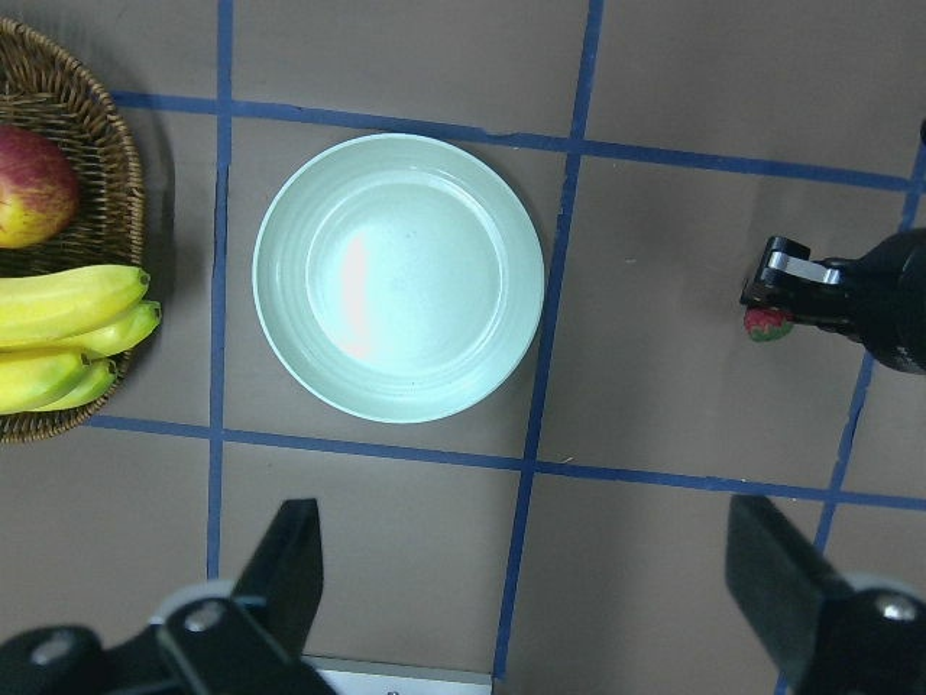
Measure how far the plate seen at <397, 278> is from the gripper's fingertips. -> 33.1 cm.
